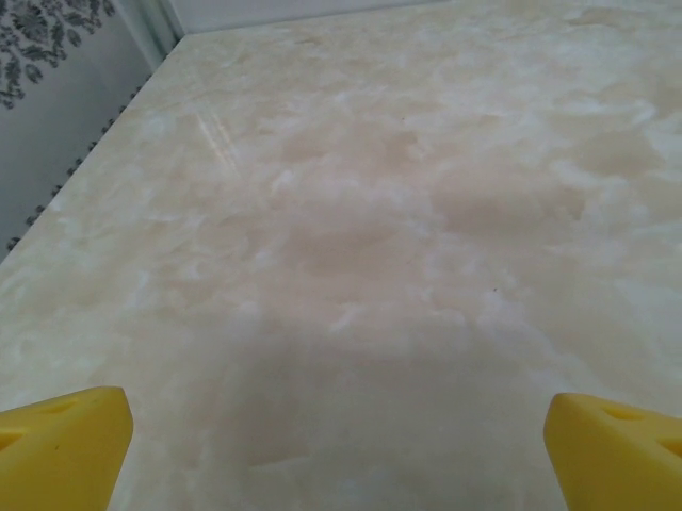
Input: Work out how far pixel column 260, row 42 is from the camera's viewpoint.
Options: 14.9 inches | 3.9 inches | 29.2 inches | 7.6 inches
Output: 14.9 inches
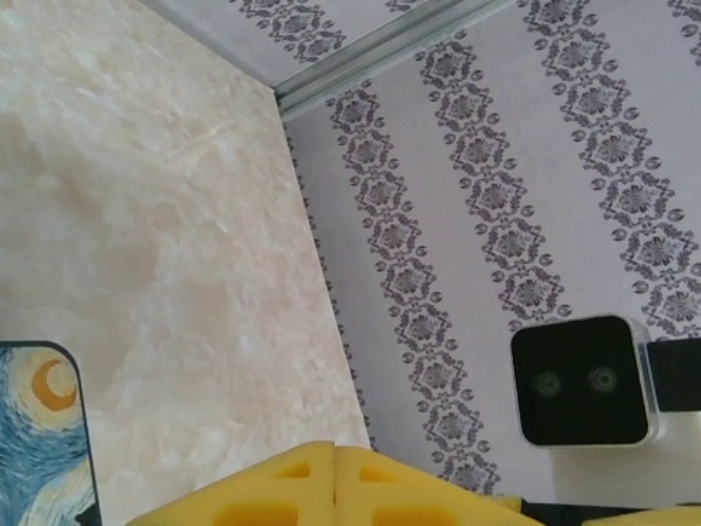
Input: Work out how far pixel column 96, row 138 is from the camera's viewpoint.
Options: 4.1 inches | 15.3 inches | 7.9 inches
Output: 15.3 inches
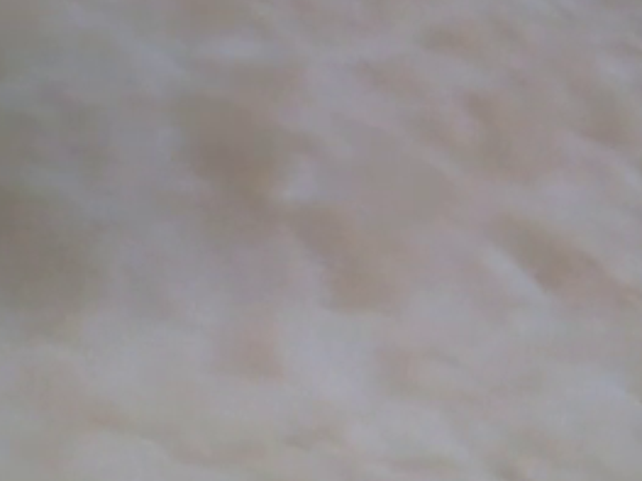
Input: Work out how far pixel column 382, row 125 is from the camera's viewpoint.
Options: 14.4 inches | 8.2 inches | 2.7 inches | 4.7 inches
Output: 14.4 inches
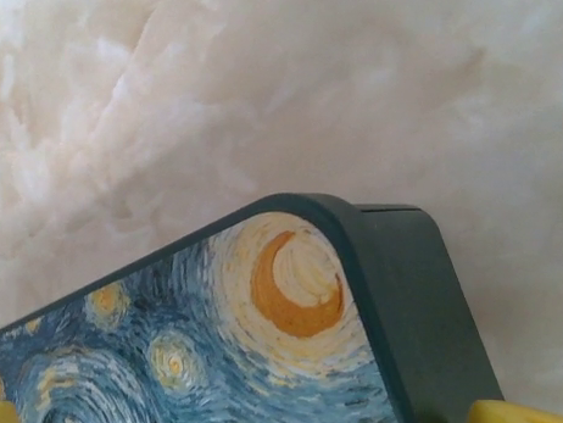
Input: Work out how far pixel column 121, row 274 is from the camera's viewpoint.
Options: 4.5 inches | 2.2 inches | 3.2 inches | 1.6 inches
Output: 4.5 inches
